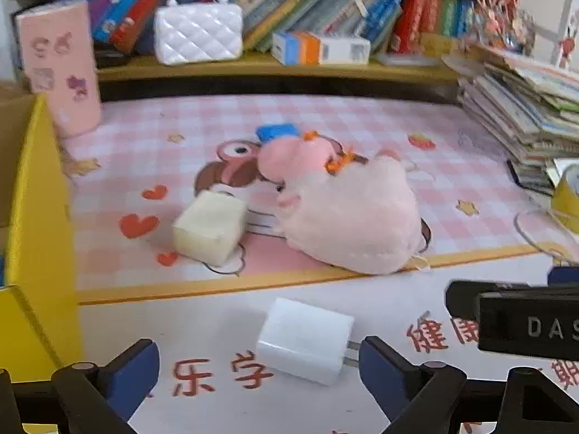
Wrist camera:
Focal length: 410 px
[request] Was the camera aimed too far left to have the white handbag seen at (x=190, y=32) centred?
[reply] No
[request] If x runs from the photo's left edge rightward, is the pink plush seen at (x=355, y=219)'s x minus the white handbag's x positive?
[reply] Yes
